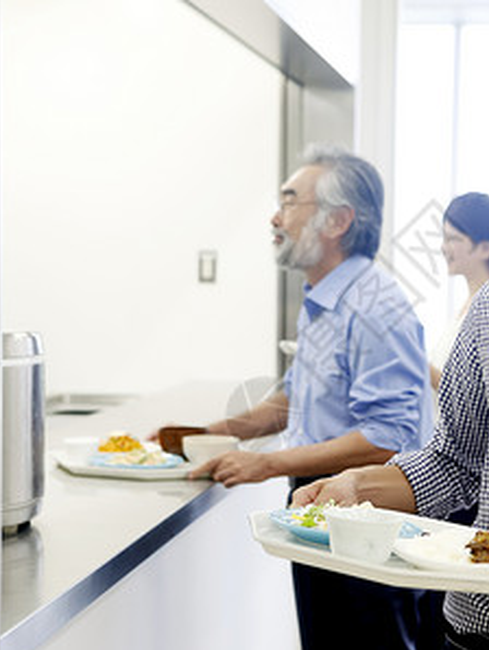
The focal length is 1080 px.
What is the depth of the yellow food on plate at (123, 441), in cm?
242.6
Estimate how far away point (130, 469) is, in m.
2.29
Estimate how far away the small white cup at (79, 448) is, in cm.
244.7
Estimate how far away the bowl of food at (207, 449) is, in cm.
238.9
